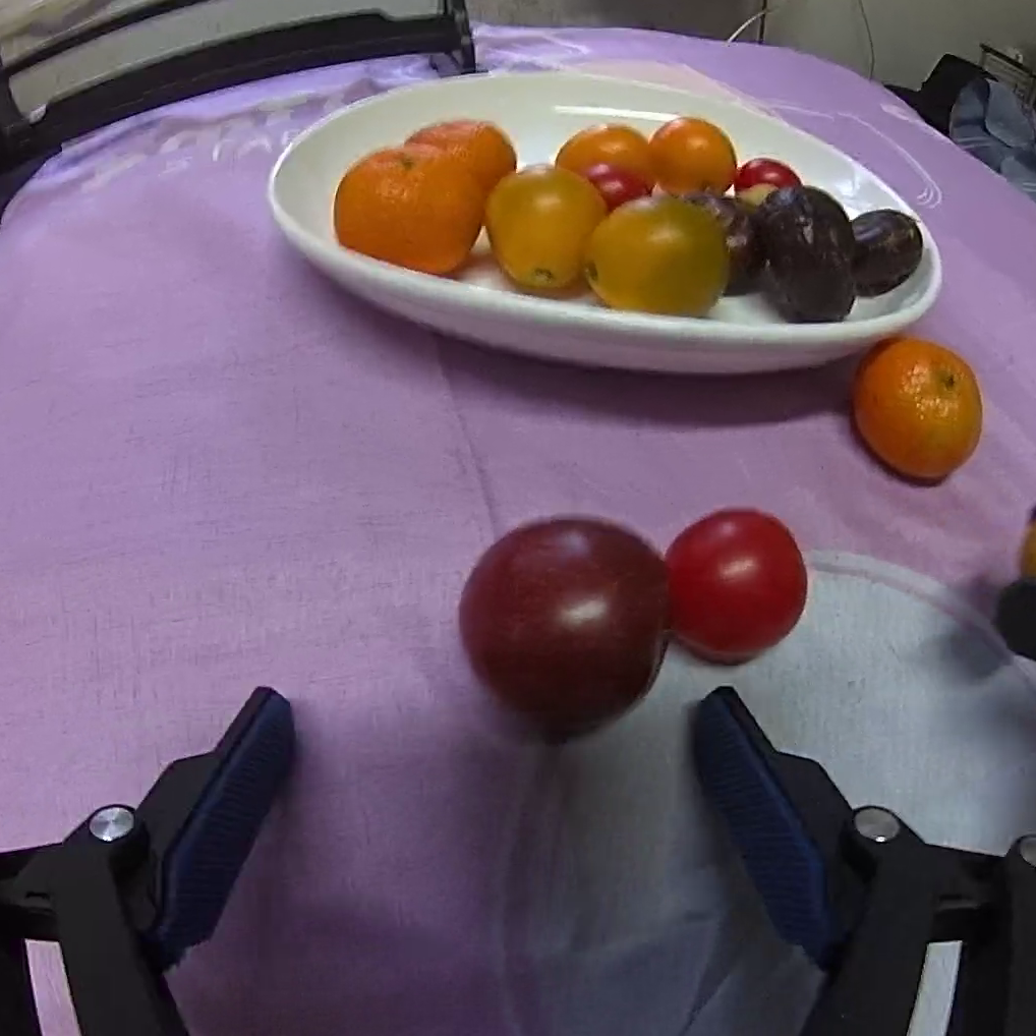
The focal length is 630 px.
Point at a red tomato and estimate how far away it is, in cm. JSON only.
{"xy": [737, 583], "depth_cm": 11.0}
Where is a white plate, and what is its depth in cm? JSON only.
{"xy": [340, 144], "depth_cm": 22.4}
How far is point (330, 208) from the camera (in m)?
0.20
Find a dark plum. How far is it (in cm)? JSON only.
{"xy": [566, 627], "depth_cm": 9.8}
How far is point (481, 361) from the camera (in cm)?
17.4
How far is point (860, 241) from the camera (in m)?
0.17
